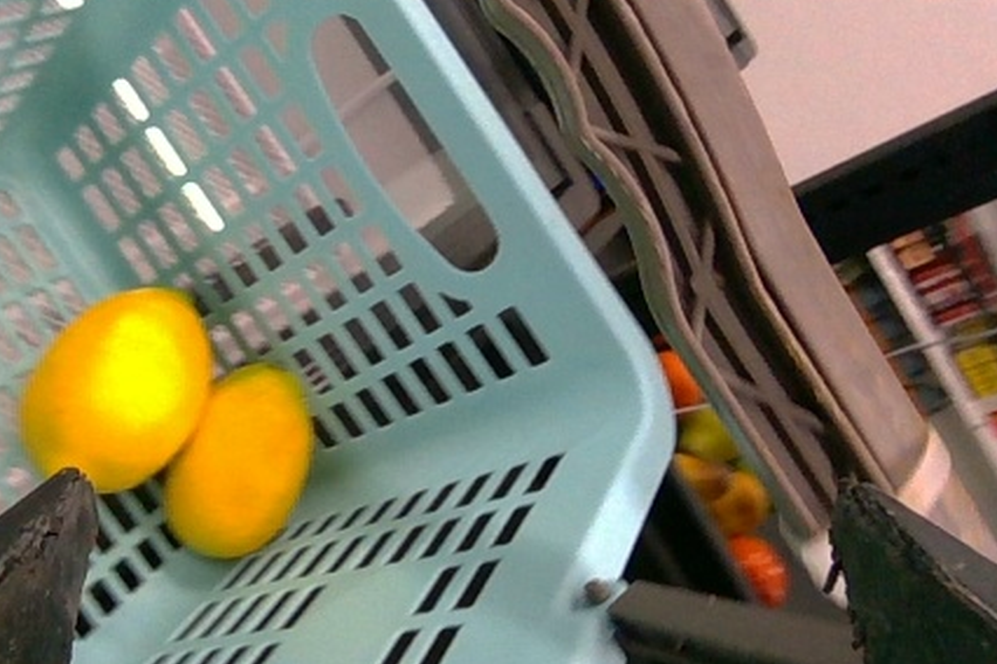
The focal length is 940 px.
**In order to align with the lemon at [118, 389], should the arm translate left or right?**
left

**Along the line the hand is pointing, how far ahead of the fingertips does the lemon at [118, 389] lie (centimetres)? A rough figure will do. Digits only.**
21

